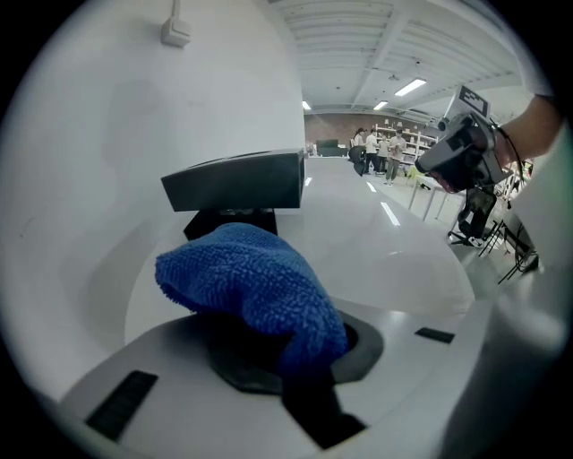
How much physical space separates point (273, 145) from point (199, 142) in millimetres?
604

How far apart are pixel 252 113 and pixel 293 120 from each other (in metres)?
0.813

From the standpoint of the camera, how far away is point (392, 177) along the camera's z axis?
10.807 feet

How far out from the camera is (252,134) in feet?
2.003

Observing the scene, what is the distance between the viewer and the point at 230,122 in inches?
17.59

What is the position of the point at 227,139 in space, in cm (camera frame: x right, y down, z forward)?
(-23.9, -34.8, 45.8)

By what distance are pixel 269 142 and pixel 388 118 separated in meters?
5.519

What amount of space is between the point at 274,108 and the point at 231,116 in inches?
20.95

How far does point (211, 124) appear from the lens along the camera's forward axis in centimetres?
36.7

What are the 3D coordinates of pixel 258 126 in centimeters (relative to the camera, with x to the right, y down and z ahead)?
(-16.4, -55.7, 64.4)

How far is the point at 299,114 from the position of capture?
1345mm

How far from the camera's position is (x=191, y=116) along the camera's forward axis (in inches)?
11.27

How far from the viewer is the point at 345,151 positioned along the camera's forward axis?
10.005ft

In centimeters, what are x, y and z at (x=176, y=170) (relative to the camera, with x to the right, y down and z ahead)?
(-30.3, -15.3, 29.2)

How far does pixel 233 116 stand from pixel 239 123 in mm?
49

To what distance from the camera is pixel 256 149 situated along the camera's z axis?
66.6cm

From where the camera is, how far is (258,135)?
2.156 ft
